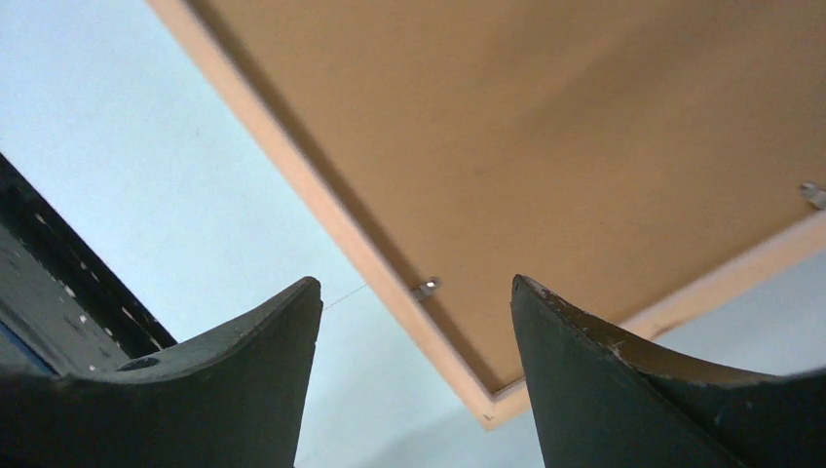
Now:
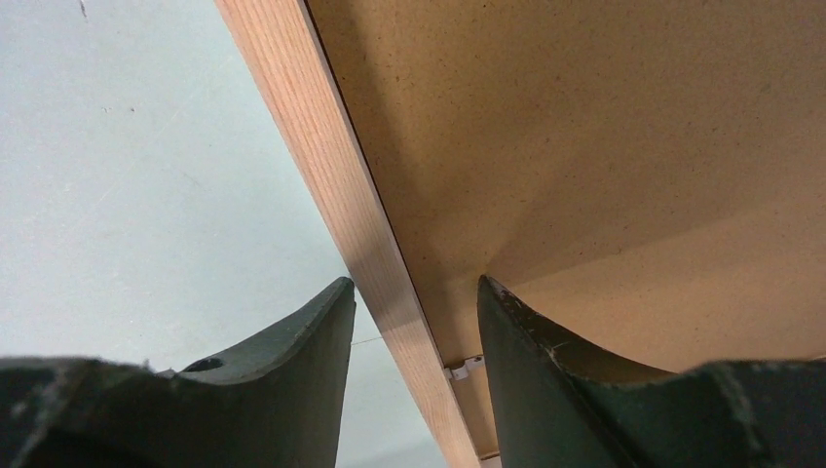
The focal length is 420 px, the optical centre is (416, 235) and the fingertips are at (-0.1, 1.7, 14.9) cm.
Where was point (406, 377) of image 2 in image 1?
[389, 308]
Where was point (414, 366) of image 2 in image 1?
[394, 299]
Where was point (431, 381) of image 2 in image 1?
[409, 307]
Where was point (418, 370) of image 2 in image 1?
[397, 302]
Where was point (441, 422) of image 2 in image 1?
[428, 336]
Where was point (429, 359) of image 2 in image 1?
[401, 290]
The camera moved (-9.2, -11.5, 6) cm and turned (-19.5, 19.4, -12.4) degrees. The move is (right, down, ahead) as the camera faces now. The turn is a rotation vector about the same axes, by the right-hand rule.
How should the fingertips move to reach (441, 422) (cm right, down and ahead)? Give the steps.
In image 1: (428, 336)
Lens distortion: small
Without the rotation = (428, 336) rotated by (19.5, -19.4, 12.4) degrees = (275, 176)
Parallax in y = 176 - 422 = -246 px
Pixels from centre = 176 - 235 = -59 px
Depth = (focal length * move down - pixels from centre * move ahead) / parallax = (420 * (-11.5) - (-59) * 6) / (-246) = (-4830 - (-354)) / (-246) = -4476 / (-246) = 18.2 cm
Right of the camera = (x - centre x) * depth / focal length = (441 - 416) * 18.2 / 420 = 1.1 cm
Down from the camera = (y - centre y) * depth / focal length = (422 - 235) * 18.2 / 420 = 8.1 cm
Offset = (right, down, depth) - fingertips = (1.1, 8.1, 18.2) - (-0.1, 1.7, 14.9) = (1.2, 6.4, 3.3) cm
Between the fingers? no
